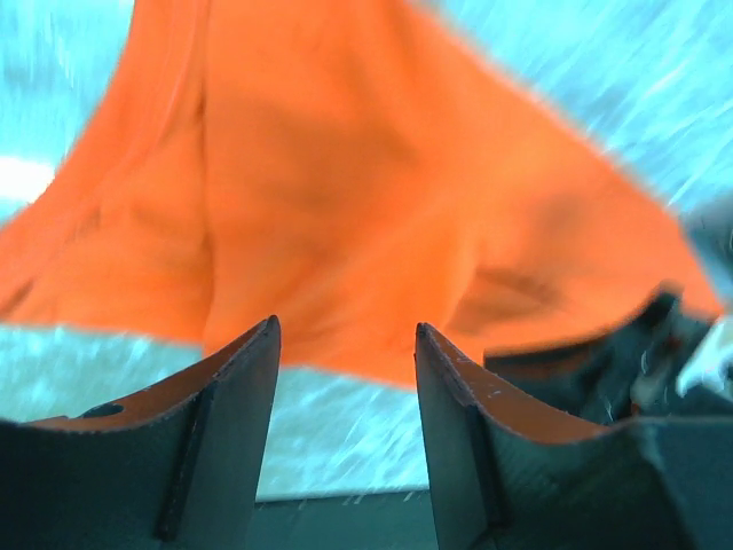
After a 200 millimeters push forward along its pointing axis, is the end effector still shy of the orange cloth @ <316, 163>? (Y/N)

N

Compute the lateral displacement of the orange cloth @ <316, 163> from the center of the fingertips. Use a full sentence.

The lateral move that lines the hand up with the orange cloth @ <316, 163> is 22 millimeters left.

